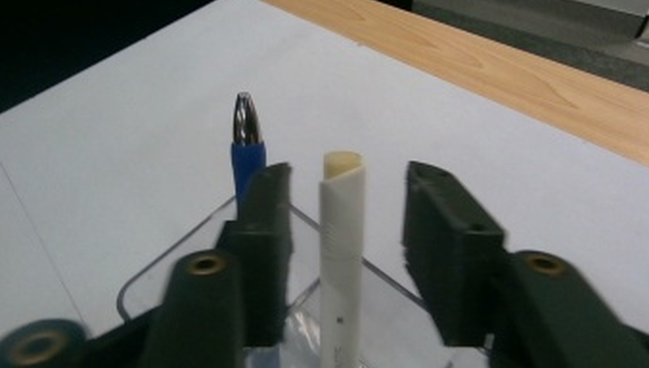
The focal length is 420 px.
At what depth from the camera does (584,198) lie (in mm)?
248

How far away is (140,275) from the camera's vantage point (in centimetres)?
13.0

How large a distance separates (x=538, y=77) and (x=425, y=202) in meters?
0.324

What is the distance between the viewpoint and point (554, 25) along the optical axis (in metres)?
1.450

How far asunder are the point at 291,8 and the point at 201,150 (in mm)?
248

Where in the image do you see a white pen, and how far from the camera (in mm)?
(341, 261), 100 mm

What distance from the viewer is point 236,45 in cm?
40.4

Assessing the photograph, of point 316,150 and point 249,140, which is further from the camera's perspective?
point 316,150

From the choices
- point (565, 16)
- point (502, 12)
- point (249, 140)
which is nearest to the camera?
point (249, 140)

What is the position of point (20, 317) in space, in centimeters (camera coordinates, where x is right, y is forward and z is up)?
(-18.0, 23.9, -7.9)

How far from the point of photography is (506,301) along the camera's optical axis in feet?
0.230

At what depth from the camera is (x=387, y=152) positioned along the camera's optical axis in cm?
29.0

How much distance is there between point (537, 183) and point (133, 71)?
361 mm

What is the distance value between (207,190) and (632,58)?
150.5 cm

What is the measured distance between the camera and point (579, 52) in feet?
4.427

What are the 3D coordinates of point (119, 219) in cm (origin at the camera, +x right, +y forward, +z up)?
(-14.0, 27.8, -2.4)

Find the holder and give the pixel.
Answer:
(303,342)

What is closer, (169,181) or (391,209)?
(391,209)

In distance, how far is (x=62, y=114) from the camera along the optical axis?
364mm
